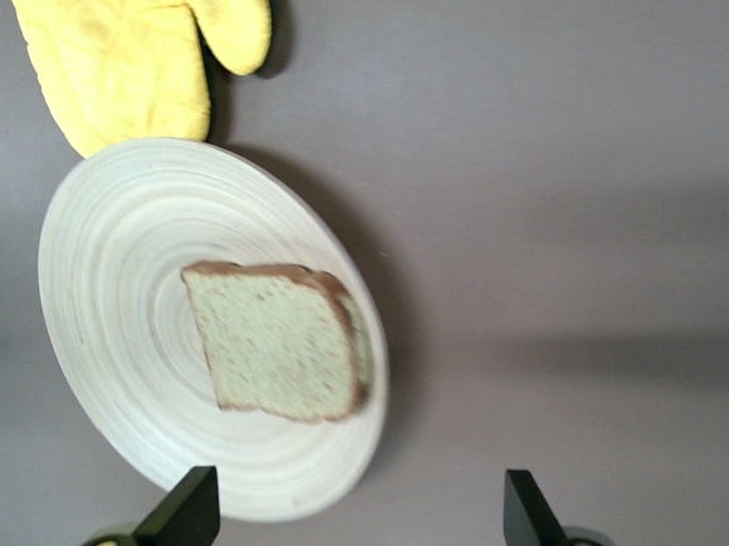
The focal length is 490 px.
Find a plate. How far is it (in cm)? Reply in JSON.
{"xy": [152, 206], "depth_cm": 34.0}
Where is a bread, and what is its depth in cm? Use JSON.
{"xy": [282, 326], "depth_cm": 31.2}
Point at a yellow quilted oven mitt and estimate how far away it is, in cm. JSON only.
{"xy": [120, 68], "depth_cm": 30.6}
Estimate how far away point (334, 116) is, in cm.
30.4
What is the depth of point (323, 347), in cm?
29.9
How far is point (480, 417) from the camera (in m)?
0.336
